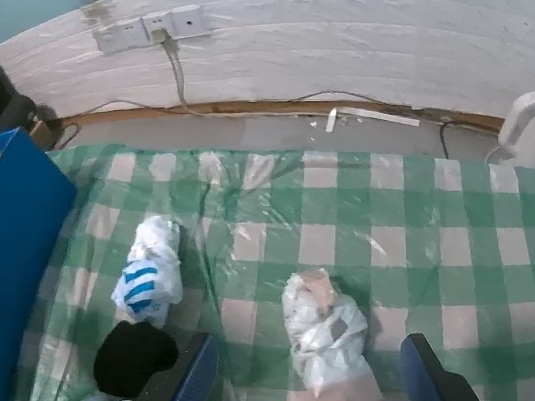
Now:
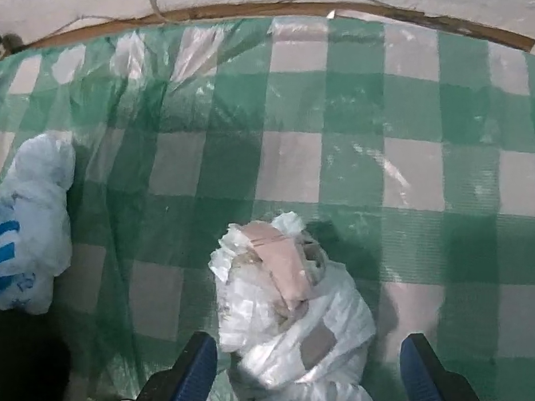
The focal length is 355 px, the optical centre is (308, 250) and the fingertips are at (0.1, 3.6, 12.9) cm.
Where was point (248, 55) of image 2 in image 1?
[289, 175]
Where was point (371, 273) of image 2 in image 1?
[365, 302]
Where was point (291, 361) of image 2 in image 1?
[326, 335]
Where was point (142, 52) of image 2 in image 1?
[220, 167]
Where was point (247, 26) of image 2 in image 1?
[288, 156]
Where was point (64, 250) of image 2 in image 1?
[180, 288]
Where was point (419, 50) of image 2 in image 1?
[391, 171]
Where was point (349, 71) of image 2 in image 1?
[350, 187]
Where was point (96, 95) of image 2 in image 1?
[189, 193]
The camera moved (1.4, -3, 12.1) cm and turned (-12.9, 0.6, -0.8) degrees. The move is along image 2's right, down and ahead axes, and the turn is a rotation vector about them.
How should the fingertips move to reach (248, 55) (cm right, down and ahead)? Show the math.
Same point in image 1: (289, 175)
Lens distortion: too large to triangulate
Estimated depth ~ 16.6 cm
Right of the camera ~ -3.2 cm
Down from the camera ~ -10.4 cm
From the fingertips = (right, down, depth) - fingertips = (-3.2, -10.4, 16.6) - (0.1, 3.6, 12.9) = (-3.3, -14.0, 3.7) cm
Is that point where the fingertips would close? no
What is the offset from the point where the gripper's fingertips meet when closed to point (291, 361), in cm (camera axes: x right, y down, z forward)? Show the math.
Same point in image 1: (326, 335)
Lens distortion: small
Without the rotation = (326, 335) rotated by (12.9, -0.6, 0.8) degrees = (321, 254)
Disparity in y = 254 - 361 = -107 px
Pixels from centre = 254 - 250 = 4 px
Depth = (focal length * move down - pixels from centre * move ahead) / disparity = (355 * (-3) - 4 * 12.1) / (-107) = (-1065 - 48.4) / (-107) = -1113.4 / (-107) = 10.4 cm
Right of the camera = (x - centre x) * depth / focal length = (291 - 308) * 10.4 / 355 = -0.5 cm
Down from the camera = (y - centre y) * depth / focal length = (361 - 250) * 10.4 / 355 = 3.3 cm
From the fingertips = (right, down, depth) - fingertips = (-0.5, 3.3, 10.4) - (0.1, 3.6, 12.9) = (-0.6, -0.3, -2.5) cm
Is that point where the fingertips would close? yes
